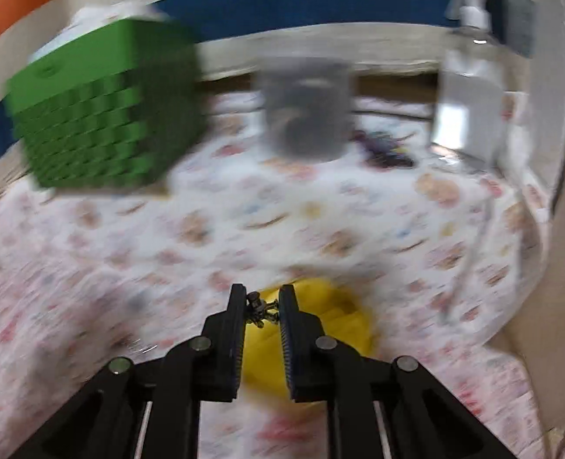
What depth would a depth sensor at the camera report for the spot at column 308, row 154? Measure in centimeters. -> 21.6
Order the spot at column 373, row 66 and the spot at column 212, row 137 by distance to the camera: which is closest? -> spot at column 373, row 66
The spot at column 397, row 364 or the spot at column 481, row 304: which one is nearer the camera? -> spot at column 397, row 364
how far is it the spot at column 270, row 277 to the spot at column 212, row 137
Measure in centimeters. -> 16.5
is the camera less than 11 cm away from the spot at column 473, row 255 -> No.
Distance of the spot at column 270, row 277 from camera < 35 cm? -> Yes.
